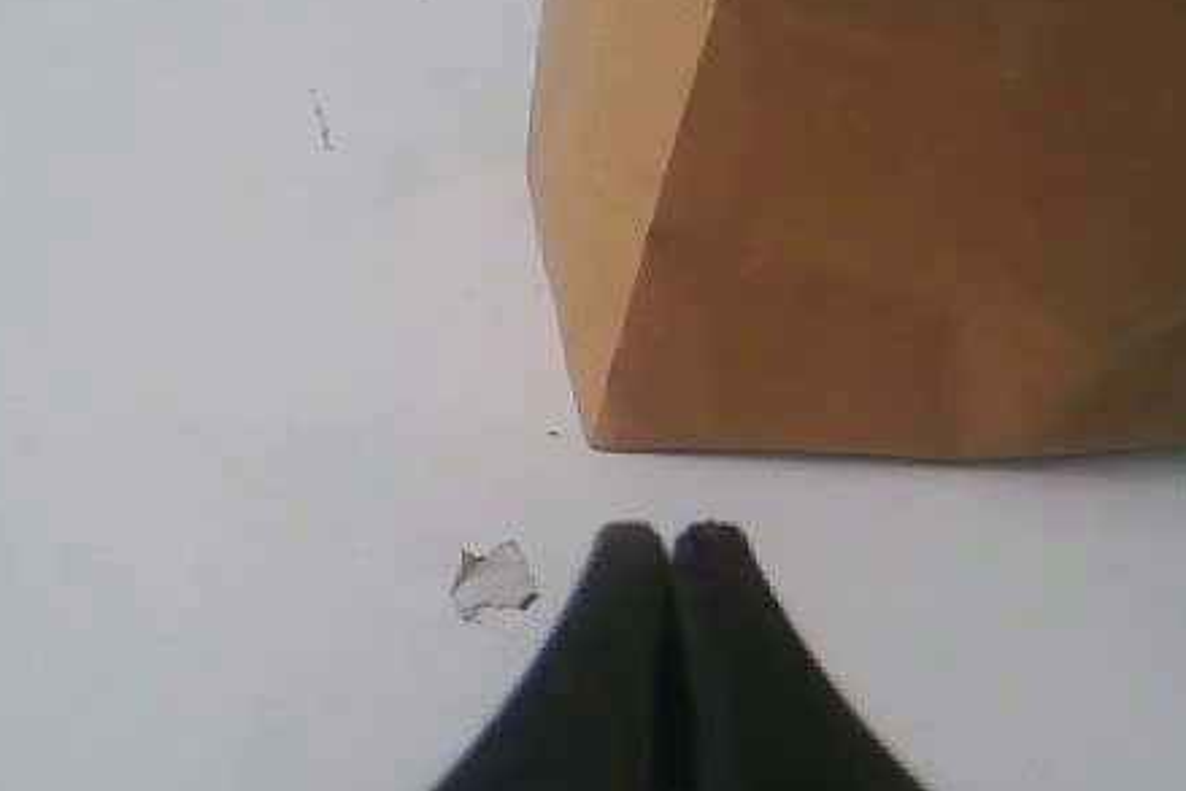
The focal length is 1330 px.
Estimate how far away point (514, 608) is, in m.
0.325
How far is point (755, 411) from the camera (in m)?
0.375
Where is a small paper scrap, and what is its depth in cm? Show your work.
Position in the image: (495, 579)
Opposite edges: (451, 590), (533, 572)
Span in the image = √((533 - 451)² + (590 - 572)²) = 84 px
Real span ≈ 2.1 cm
Distance from the camera = focal length · real span / span in the image = 1330 · 2.1 / 84 = 33.2 cm
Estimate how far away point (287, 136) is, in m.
0.491
